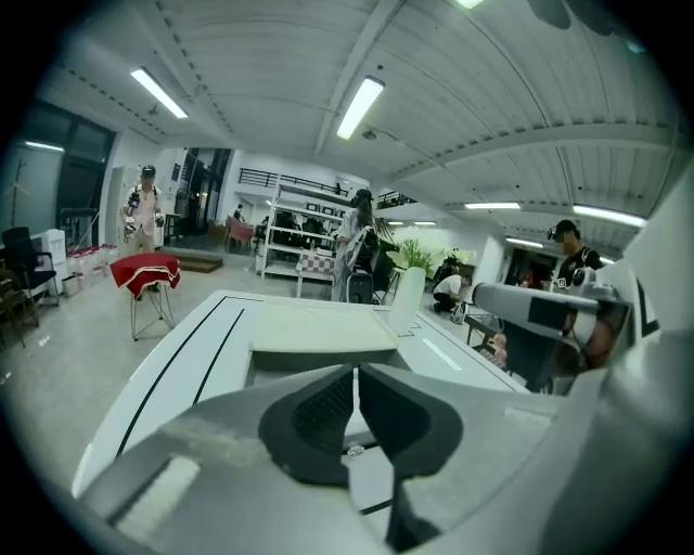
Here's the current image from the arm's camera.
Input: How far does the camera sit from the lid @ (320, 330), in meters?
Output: Around 0.273 m.
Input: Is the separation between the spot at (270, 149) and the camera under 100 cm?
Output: No.
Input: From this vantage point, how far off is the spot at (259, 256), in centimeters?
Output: The spot at (259, 256) sits about 290.6 cm away.
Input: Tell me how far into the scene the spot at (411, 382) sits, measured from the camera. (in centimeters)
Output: Looks like 7.5 cm.
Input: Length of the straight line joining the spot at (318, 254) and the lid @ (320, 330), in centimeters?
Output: My estimate is 181.0 cm.
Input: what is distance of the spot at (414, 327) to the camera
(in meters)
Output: I'd estimate 0.530 m.
